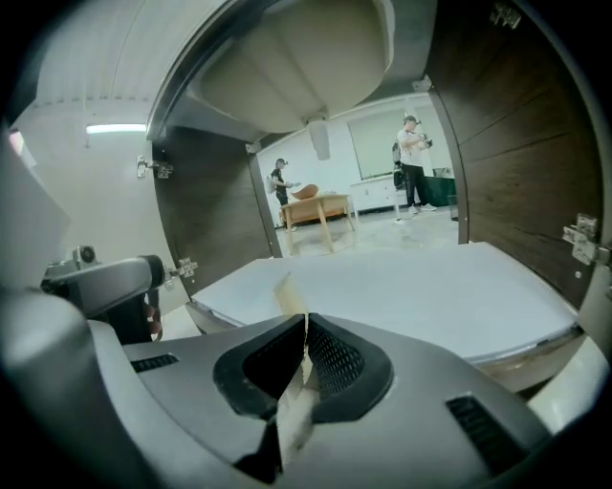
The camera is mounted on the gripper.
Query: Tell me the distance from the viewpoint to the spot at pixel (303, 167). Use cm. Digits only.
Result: 393.2
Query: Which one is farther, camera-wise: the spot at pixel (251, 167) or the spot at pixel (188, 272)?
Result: spot at pixel (251, 167)
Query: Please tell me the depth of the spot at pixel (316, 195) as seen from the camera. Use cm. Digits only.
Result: 109.5
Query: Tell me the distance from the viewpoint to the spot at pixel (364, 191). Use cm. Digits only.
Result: 301.1
